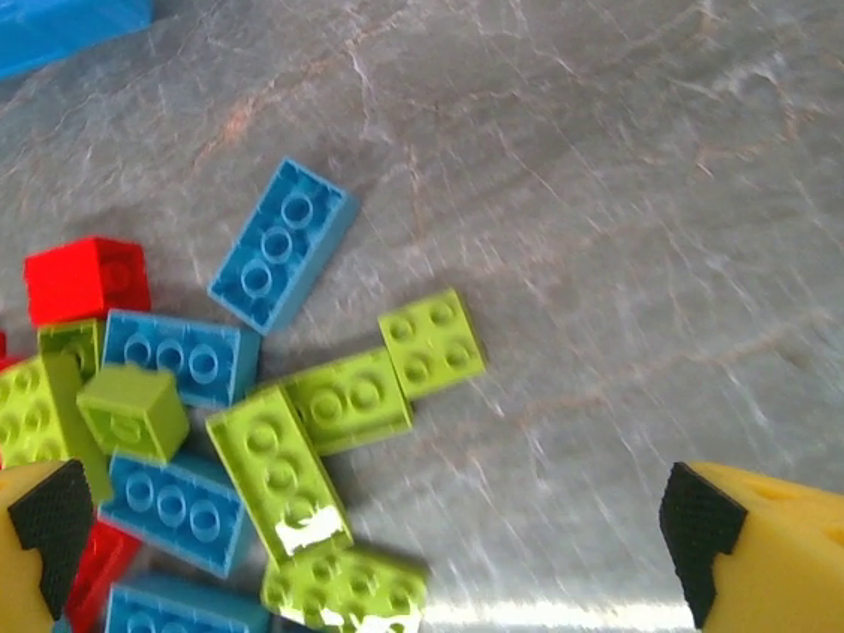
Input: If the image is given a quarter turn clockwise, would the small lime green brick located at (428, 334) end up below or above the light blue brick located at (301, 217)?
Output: Below.
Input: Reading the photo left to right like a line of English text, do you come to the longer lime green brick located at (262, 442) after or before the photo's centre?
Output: Before.
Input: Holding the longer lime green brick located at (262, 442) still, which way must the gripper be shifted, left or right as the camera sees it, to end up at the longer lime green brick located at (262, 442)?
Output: Left.
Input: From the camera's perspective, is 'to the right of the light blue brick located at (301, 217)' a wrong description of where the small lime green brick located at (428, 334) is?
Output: No.
